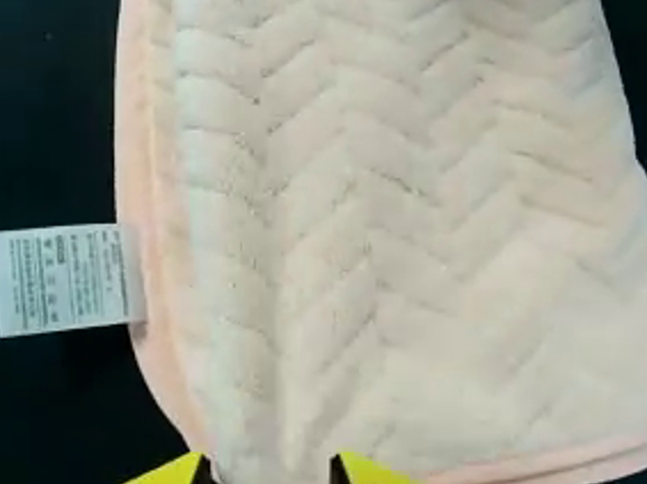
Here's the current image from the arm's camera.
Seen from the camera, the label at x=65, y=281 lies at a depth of 11.9cm.
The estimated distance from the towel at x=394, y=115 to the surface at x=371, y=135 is 1.0cm.
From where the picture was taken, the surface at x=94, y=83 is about 14.2cm away.
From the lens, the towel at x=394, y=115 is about 13.5cm away.
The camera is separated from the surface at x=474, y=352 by 12.7cm.
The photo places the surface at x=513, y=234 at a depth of 13.8cm.
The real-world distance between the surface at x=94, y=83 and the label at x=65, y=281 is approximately 6.9cm.
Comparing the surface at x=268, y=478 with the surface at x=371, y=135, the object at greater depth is the surface at x=371, y=135.
